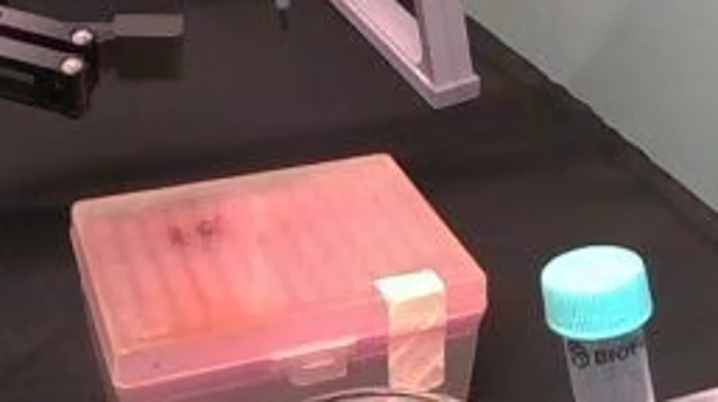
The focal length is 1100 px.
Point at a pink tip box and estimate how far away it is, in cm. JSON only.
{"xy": [275, 288], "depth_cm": 33.7}
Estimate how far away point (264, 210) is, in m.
0.372
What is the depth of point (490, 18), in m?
1.172
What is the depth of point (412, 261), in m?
0.351
